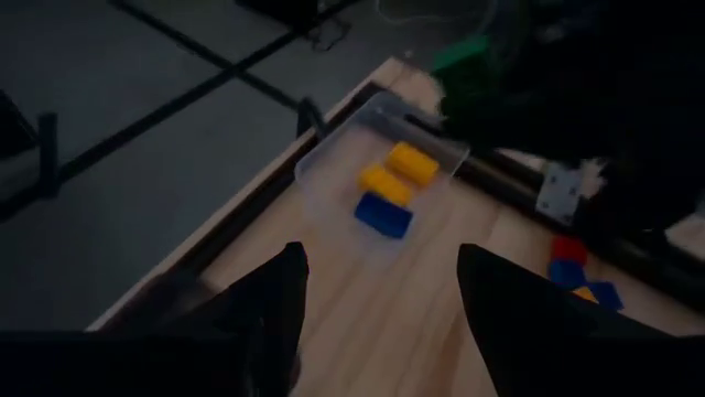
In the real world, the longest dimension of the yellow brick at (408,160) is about 2.5 inches.
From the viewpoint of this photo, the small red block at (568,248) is 17.4 inches away.
